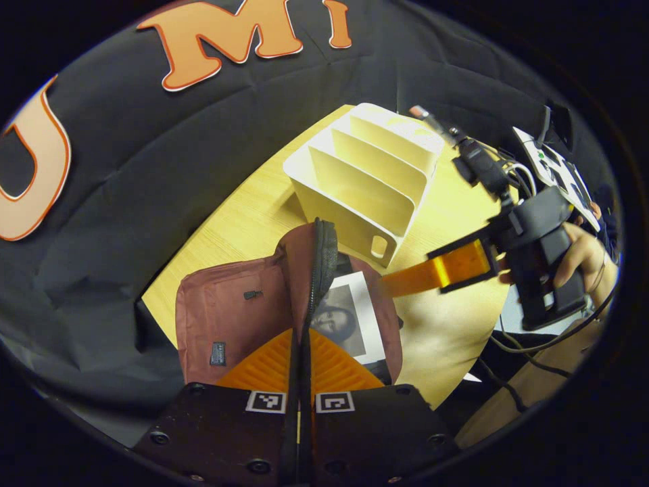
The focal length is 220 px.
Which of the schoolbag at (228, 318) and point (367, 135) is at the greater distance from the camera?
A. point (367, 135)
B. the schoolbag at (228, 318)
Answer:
A. point (367, 135)
